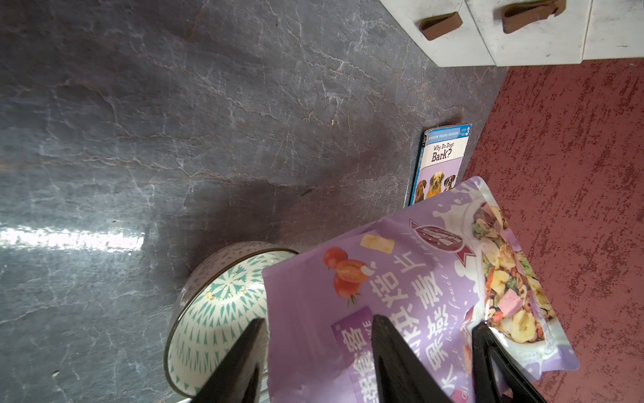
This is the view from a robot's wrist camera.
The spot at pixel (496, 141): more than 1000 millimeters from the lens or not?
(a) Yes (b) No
(b) No
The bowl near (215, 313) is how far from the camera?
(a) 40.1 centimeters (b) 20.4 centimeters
(b) 20.4 centimeters
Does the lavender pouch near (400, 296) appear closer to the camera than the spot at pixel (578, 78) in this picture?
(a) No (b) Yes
(b) Yes
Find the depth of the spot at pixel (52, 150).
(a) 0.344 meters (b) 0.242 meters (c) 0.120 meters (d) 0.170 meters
(c) 0.120 meters
